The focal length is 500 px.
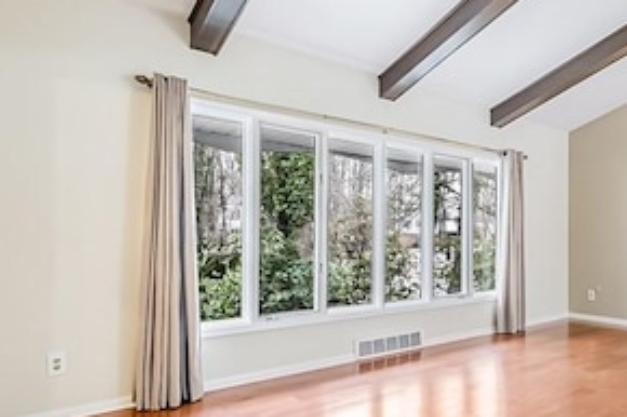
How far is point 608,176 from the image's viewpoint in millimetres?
5539

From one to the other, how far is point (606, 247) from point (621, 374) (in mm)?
2546

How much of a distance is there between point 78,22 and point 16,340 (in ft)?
6.28

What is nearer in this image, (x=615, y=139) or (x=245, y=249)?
(x=245, y=249)

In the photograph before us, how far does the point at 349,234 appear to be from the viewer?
4.61 m

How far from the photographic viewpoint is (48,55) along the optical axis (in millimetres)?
3502

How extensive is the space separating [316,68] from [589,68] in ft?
8.23

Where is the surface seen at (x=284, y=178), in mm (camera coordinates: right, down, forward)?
(-165, -236, 4306)

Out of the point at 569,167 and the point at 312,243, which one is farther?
the point at 569,167

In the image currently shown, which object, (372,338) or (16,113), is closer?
(16,113)

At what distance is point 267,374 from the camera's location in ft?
13.4

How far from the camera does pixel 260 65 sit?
411 cm

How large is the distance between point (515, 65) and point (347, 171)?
193 cm

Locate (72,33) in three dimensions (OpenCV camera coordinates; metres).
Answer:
(-1.36, -1.04, 3.56)

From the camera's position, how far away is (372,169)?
4.74 metres

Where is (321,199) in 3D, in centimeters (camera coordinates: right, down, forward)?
(13, -6, 443)

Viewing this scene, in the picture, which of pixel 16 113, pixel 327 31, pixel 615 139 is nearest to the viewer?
pixel 16 113

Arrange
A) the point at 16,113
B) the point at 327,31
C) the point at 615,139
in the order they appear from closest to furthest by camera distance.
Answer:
the point at 16,113 → the point at 327,31 → the point at 615,139

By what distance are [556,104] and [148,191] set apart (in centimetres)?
431

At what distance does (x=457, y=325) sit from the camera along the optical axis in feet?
16.8

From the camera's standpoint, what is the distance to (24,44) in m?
3.45

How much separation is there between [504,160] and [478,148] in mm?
401

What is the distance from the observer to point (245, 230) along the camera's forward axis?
412cm
